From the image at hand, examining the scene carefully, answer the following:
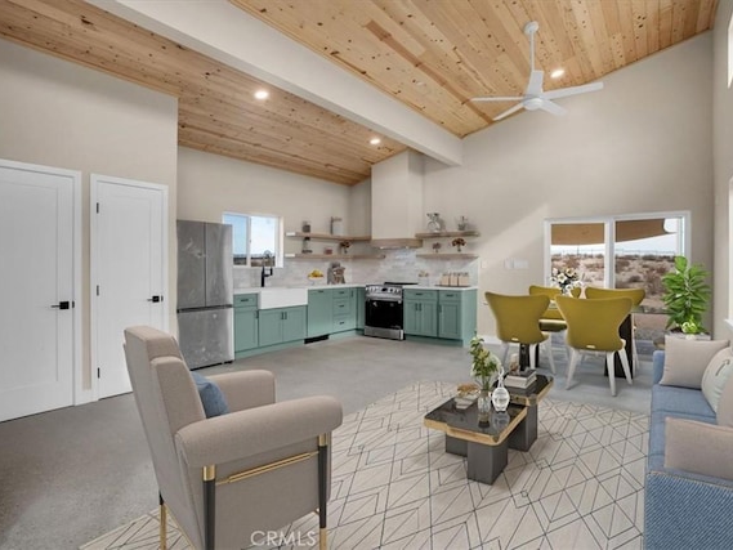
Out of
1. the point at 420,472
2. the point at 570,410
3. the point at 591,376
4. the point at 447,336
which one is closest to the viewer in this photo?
the point at 420,472

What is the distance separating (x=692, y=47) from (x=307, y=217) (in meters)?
5.72

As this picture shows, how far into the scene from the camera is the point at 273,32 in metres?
3.66

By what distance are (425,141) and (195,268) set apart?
11.5ft

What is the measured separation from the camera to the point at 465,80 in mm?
5259

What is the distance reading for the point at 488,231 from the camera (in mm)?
6868

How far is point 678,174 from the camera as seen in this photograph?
216 inches

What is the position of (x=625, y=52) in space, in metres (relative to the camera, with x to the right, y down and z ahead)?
(3.21, -2.76, 5.39)

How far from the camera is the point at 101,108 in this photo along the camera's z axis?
3847 mm

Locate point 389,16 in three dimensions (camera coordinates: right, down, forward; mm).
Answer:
(202, -2266, 3794)

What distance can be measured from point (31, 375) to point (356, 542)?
3143 millimetres

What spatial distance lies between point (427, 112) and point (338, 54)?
2.04m

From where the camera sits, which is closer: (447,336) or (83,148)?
(83,148)

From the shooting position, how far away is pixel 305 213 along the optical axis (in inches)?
291

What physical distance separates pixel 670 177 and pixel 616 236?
949 mm

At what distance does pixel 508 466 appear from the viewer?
262 cm

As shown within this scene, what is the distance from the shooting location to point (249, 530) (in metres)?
1.62

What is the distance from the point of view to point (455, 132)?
22.4ft

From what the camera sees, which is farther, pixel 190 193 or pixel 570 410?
pixel 190 193

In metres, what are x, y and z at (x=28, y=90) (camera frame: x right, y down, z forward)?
(-2.70, -1.47, 3.45)

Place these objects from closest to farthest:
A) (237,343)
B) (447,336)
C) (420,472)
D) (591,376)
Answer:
1. (420,472)
2. (591,376)
3. (237,343)
4. (447,336)

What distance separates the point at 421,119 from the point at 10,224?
4730 mm

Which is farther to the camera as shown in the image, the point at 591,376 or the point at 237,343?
the point at 237,343
